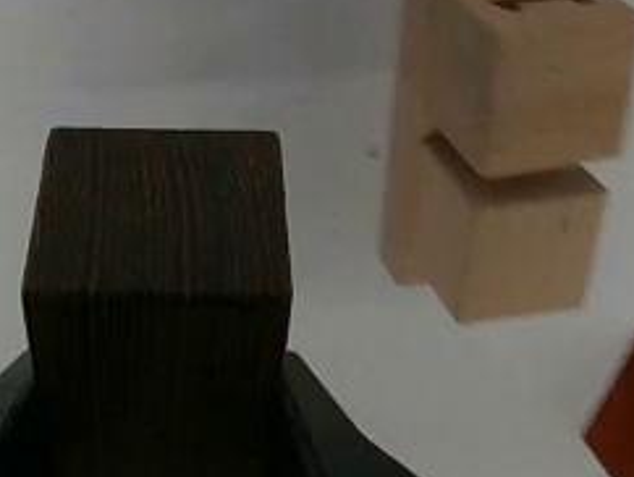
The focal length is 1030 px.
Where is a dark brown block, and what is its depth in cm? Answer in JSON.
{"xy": [158, 292], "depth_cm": 11.0}
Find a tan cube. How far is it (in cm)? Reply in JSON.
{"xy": [506, 245], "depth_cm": 20.7}
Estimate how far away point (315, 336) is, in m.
0.27
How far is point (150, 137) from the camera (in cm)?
13.1
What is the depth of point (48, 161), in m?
0.13
